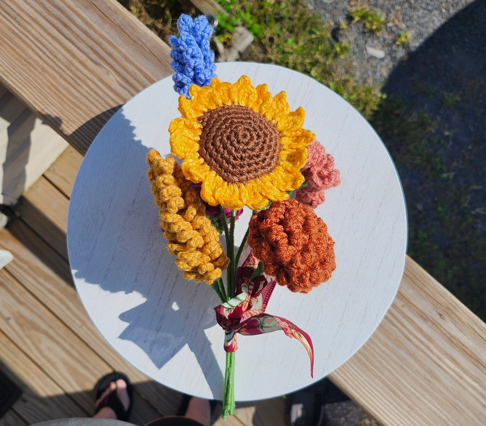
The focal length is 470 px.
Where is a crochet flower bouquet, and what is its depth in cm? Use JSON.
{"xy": [234, 178], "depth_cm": 45.6}
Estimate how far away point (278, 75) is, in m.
0.658
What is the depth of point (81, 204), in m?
0.636
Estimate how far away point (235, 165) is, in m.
0.454
